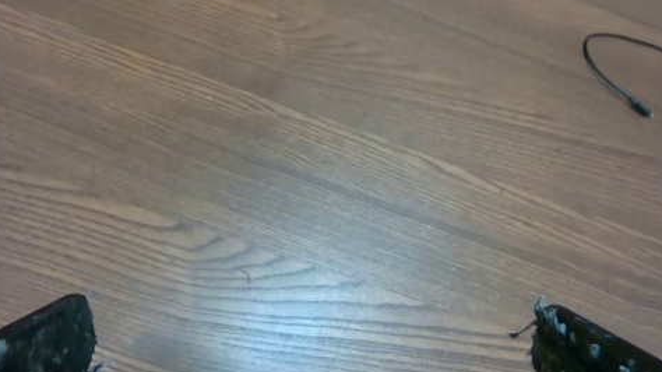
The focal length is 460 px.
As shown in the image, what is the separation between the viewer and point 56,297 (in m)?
0.379

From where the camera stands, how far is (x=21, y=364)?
73 mm

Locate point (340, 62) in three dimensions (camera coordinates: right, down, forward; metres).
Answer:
(0.011, -0.149, 0.540)

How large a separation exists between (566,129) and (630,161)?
0.096 metres

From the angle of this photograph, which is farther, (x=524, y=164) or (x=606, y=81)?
(x=606, y=81)

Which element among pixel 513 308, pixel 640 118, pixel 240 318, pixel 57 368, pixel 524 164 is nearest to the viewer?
pixel 57 368

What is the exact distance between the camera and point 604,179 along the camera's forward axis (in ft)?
1.883

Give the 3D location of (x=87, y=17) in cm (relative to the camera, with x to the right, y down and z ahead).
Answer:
(-26.7, -18.4, 47.9)

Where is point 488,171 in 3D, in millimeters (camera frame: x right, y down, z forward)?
(183, -18, 534)

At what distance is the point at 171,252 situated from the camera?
414 mm

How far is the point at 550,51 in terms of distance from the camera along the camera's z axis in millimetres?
639

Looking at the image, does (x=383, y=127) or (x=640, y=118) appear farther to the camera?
(x=640, y=118)

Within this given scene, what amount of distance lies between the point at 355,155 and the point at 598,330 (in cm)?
42.1

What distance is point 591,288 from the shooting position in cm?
51.1

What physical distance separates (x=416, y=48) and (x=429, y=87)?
59 mm

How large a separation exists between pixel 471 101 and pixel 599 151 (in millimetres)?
184

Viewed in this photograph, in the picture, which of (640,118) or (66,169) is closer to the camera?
(66,169)

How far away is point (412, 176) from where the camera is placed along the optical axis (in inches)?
19.95

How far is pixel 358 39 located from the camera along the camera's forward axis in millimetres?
559

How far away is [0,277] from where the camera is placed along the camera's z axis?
0.373 m

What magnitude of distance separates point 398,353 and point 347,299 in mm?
68

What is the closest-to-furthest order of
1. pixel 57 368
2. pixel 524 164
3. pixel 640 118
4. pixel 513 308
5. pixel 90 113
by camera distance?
pixel 57 368 → pixel 90 113 → pixel 513 308 → pixel 524 164 → pixel 640 118

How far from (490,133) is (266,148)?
27.7cm
